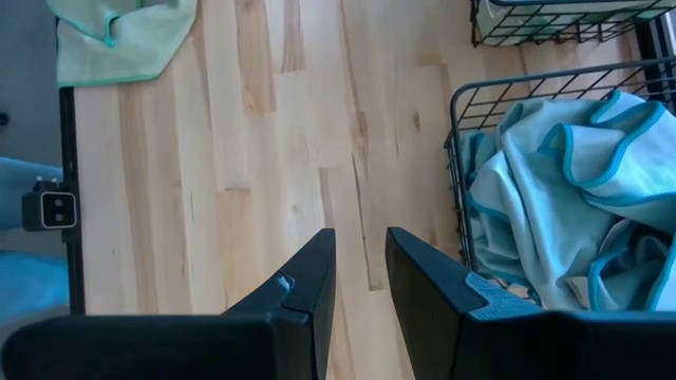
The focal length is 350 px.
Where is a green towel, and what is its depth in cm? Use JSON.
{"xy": [120, 35], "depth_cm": 43.2}
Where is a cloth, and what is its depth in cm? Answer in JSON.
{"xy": [545, 215], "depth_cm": 28.8}
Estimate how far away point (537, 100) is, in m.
0.322
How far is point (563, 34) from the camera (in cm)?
41.2
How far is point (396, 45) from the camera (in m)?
0.436
